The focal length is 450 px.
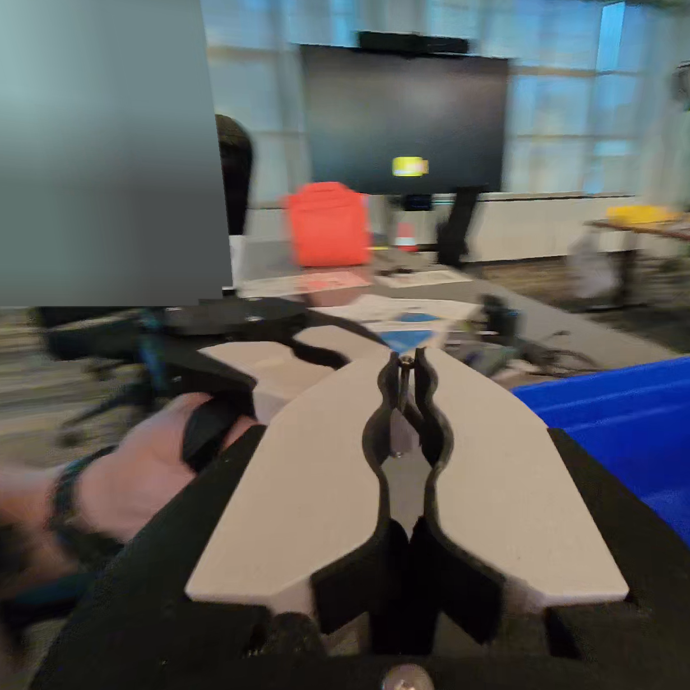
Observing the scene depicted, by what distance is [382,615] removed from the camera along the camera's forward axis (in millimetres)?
288

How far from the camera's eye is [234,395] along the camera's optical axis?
162 millimetres

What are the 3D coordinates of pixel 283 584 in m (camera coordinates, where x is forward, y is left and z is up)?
(0.064, 0.008, -0.035)

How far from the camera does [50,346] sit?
1.921 meters

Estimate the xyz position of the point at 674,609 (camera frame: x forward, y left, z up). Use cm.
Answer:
(5.4, -4.5, -3.7)

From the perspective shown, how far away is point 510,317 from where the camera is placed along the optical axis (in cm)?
90.6

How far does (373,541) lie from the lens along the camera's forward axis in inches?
2.71

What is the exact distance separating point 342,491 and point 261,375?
0.276 ft

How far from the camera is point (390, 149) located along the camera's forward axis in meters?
3.617

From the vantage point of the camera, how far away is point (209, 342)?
19.0 centimetres

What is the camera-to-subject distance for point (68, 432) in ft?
6.876

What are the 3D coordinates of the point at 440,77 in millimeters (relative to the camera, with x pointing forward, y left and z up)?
(3518, -759, 1999)

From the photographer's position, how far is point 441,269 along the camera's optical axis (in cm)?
170.0
